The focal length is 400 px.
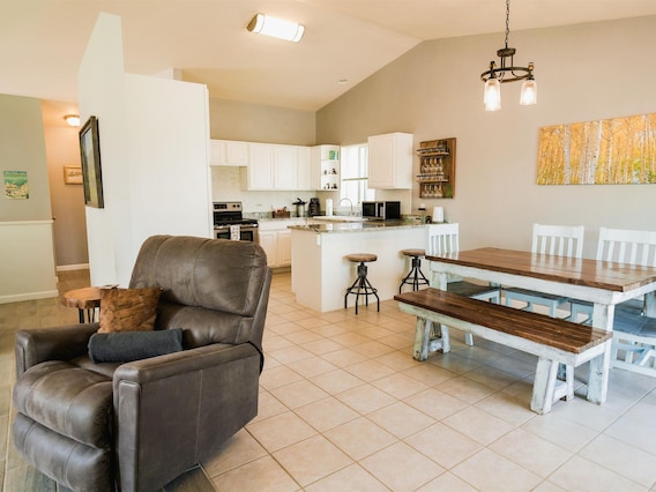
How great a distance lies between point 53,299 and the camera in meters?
5.30

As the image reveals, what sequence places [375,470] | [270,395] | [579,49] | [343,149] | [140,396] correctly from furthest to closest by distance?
[343,149] > [579,49] > [270,395] > [375,470] > [140,396]

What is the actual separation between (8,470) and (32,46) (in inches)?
172

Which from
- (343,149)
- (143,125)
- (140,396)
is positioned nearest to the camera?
(140,396)

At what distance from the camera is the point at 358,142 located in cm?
692

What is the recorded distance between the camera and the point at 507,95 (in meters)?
4.74

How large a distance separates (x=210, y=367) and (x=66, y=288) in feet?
17.3

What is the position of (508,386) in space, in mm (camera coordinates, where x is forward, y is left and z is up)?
(2885, -1300, -1008)

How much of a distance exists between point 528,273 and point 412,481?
1.67 m

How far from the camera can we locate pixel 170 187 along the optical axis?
3536 millimetres

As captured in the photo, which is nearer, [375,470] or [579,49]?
[375,470]

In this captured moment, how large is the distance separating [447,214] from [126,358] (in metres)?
4.48

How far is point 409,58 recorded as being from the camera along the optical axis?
19.2 feet

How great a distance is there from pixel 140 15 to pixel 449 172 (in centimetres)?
400

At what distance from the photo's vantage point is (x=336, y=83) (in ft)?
21.7

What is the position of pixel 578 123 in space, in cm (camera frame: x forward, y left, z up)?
(418, -261, 128)

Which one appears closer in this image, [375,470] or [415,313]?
[375,470]

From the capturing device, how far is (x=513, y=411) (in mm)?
2551

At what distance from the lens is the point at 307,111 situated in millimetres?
7778

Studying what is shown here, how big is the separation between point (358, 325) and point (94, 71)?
3492 millimetres

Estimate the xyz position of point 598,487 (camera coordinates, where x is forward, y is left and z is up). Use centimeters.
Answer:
(187, -127, -113)

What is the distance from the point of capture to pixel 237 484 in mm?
1921

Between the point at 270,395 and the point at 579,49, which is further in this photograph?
the point at 579,49
